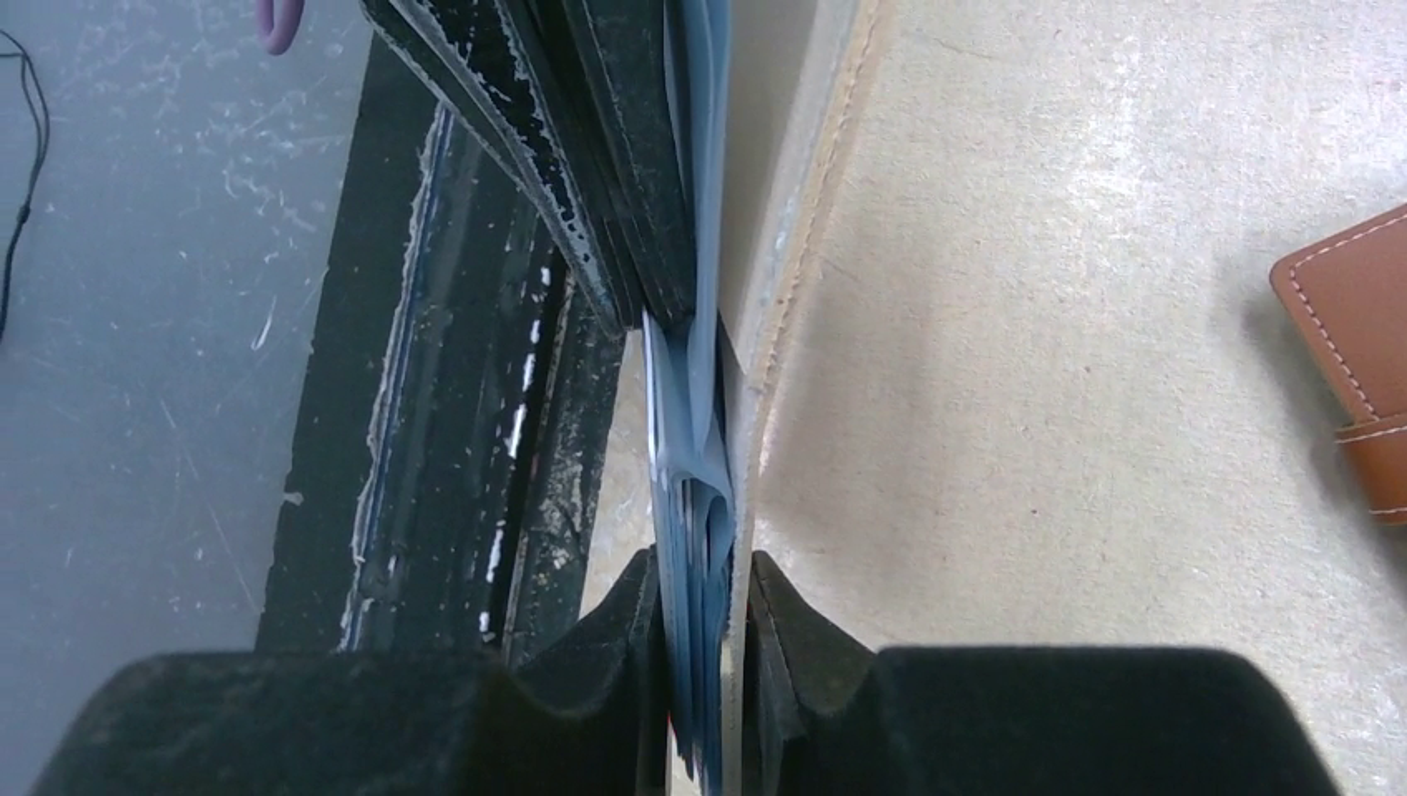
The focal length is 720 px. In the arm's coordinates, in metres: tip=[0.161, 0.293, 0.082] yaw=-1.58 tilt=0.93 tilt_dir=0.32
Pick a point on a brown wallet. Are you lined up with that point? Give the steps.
Brown wallet: pixel (1341, 281)
Where the gripper would land if lowered vertically: (806, 506)
Error right in the picture ≈ 0.125 m
Error up in the picture ≈ 0.054 m
Picture right, in the arm's axes = (cos(yaw), sin(yaw)) = (cos(-1.58), sin(-1.58)) = (-0.009, -1.000)
Picture up, in the arm's axes = (-sin(yaw), cos(yaw)) = (1.000, -0.009)
Move = error right × picture right + error up × picture up = 0.125 × (-0.009, -1.000) + 0.054 × (1.000, -0.009) = (0.053, -0.125) m
Goal = tip + move = (0.161, 0.293) + (0.053, -0.125) = (0.214, 0.168) m
Distance to move = √(0.053² + (-0.125)²) = 0.136 m
Lined up (within 0.02 m)? 0.136 ≥ 0.02, so no
